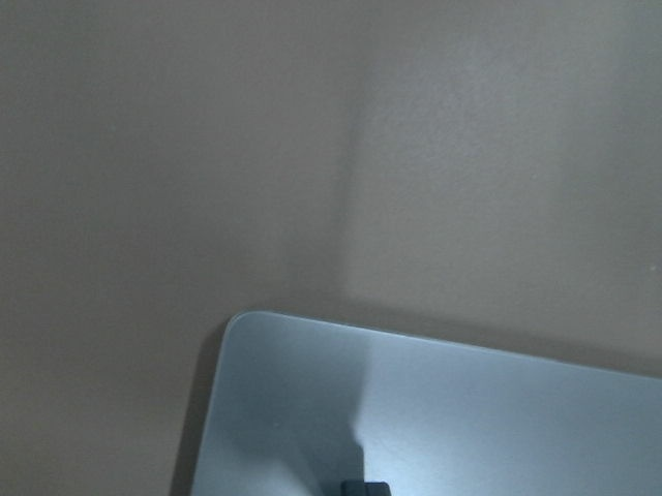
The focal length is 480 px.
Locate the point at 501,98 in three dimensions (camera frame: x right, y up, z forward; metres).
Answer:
(0.069, 0.062, 0.195)

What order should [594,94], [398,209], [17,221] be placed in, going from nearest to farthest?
[17,221], [398,209], [594,94]

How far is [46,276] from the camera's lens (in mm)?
157

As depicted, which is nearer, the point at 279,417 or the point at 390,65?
the point at 279,417

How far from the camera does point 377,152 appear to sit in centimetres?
18.2

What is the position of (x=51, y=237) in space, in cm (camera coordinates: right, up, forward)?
(-9.2, 0.4, 15.7)

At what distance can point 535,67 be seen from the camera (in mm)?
198

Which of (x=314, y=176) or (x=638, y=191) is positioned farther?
(x=638, y=191)

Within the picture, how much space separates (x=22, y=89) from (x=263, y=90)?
0.257 ft

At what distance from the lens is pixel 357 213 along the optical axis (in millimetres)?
180

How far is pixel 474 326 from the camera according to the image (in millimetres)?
189

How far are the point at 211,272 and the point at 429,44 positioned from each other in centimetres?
12.1

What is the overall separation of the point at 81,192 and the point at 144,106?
3.6cm

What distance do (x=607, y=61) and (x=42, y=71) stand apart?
22.0 centimetres

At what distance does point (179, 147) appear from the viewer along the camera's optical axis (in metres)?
0.167

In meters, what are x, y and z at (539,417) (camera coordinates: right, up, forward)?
(0.080, -0.065, 0.185)

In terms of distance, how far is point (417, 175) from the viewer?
7.32 inches

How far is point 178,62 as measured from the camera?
0.167 metres

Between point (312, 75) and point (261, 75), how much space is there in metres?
0.019

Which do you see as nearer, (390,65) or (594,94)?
(390,65)

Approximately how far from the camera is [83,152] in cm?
16.0

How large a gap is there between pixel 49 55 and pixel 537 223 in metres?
0.189

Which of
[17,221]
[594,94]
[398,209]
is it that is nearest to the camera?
[17,221]
